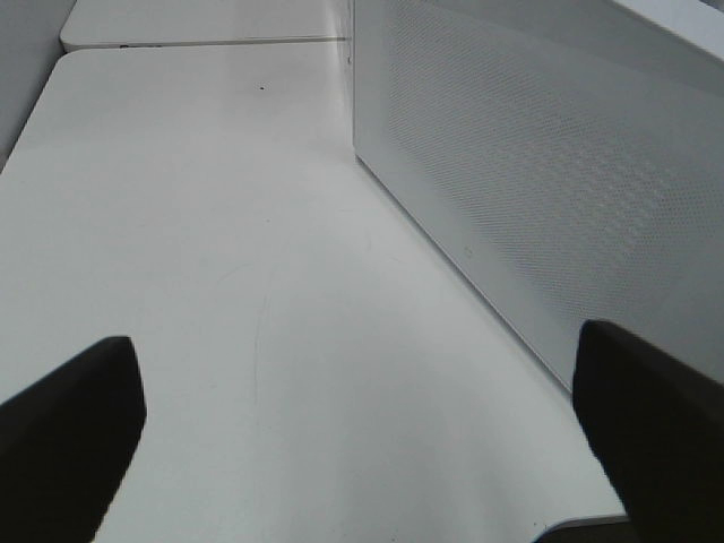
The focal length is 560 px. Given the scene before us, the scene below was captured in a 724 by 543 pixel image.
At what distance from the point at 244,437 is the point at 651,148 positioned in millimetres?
293

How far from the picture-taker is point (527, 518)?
0.340m

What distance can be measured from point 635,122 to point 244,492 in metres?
0.302

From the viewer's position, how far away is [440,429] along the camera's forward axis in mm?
375

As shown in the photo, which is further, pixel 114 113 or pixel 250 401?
pixel 114 113

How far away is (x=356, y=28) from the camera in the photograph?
0.451 meters

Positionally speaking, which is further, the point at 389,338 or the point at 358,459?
the point at 389,338

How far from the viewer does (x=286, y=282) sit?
1.490 ft

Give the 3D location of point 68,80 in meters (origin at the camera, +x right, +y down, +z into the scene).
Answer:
(-0.330, -0.188, 0.638)

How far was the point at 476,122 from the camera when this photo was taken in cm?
36.4

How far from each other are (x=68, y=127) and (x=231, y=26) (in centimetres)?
24.9

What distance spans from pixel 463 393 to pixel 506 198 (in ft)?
0.454

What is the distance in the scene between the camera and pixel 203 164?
548 millimetres

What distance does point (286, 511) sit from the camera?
341 millimetres

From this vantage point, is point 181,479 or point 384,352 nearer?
point 181,479

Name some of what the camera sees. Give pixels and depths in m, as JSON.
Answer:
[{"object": "perforated white panel", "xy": [544, 169], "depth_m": 0.326}]

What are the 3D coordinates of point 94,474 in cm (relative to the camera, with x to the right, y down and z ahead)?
(-4.8, 4.1, 10.2)

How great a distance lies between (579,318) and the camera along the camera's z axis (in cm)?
34.9
